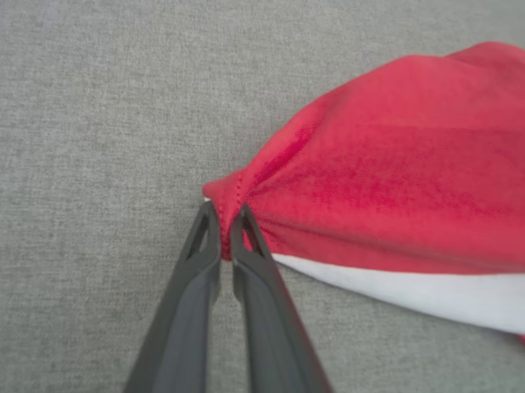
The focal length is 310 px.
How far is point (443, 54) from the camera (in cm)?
19.7
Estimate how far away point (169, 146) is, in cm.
13.2
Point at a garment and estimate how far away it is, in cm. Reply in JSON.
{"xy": [440, 188], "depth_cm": 11.4}
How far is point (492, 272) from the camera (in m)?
0.121
